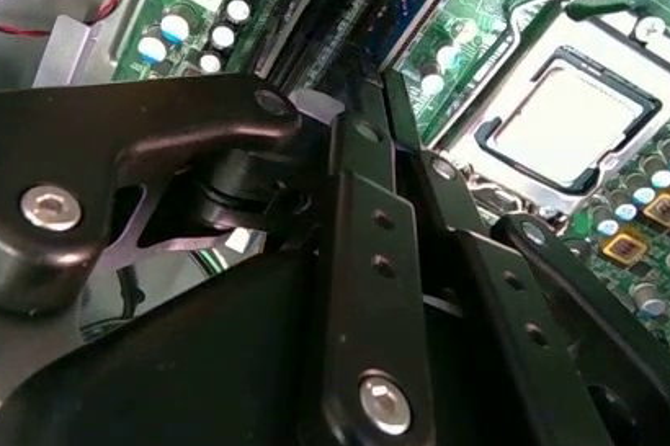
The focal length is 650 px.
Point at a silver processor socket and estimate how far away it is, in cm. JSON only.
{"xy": [582, 90], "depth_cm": 17.5}
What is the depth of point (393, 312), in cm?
7.7
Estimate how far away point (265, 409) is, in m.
0.066
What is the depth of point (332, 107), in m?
0.138
